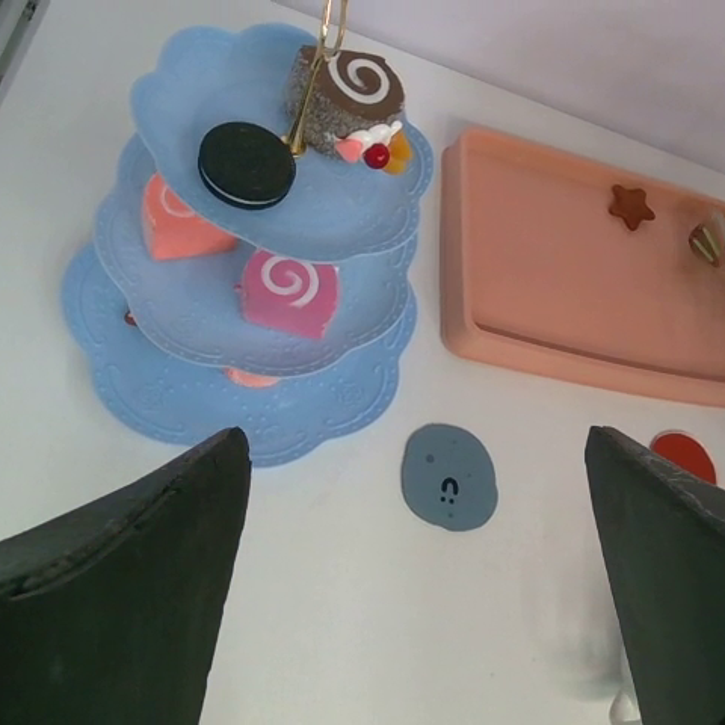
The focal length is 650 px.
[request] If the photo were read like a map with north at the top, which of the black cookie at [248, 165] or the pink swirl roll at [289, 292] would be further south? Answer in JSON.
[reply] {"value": "the pink swirl roll"}
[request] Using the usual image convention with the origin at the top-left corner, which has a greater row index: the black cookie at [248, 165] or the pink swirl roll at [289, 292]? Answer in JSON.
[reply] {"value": "the pink swirl roll"}
